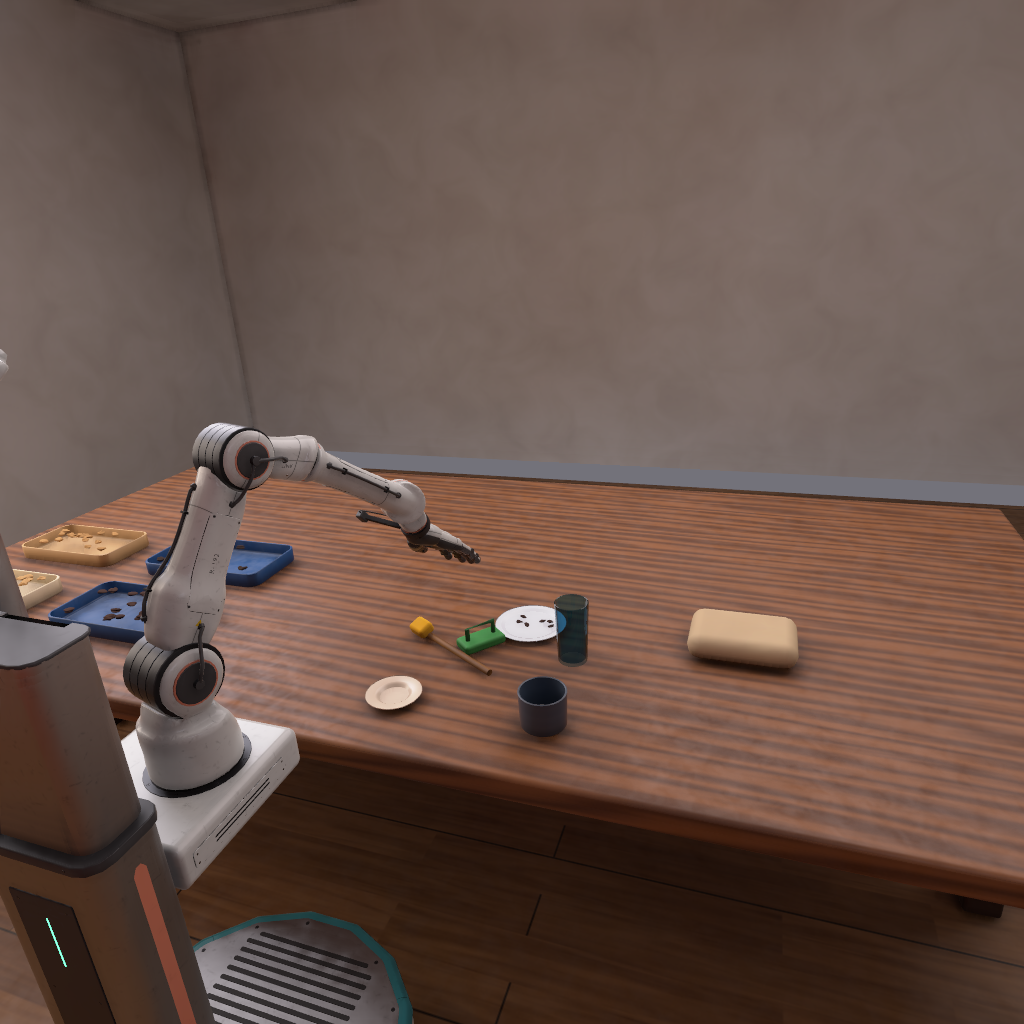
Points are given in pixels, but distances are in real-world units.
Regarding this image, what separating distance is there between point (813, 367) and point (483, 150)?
2.72 m

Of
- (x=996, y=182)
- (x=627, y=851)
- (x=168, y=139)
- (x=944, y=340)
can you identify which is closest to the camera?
(x=627, y=851)

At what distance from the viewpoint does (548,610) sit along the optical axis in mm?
1870

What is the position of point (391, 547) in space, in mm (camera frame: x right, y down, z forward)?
(-392, 116, 2332)

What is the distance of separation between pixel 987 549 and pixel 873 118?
3324 mm

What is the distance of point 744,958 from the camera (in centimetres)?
178.5

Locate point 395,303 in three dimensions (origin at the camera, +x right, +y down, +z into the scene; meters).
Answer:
(-0.915, -1.638, 5.631)

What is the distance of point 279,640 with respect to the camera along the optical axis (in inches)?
71.69

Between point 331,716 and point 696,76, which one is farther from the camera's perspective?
point 696,76

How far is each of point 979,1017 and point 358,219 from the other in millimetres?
5594

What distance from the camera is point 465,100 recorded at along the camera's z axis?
4923 millimetres

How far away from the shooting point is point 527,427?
564.9 centimetres

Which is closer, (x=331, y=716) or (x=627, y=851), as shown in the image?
(x=331, y=716)

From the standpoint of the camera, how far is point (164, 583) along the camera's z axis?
3.594 feet

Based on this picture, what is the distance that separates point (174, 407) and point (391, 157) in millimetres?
2531

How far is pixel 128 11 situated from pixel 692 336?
14.572 ft

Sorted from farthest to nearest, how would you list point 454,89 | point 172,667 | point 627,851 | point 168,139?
point 168,139 > point 454,89 > point 627,851 > point 172,667

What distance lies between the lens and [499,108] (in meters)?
4.87

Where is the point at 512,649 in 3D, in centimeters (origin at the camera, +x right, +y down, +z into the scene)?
(0.1, 33.1, 172.3)

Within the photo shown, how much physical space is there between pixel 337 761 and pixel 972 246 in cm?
471.0

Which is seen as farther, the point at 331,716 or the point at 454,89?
the point at 454,89

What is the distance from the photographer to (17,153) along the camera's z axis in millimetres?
4328

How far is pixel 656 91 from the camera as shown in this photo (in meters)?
4.54
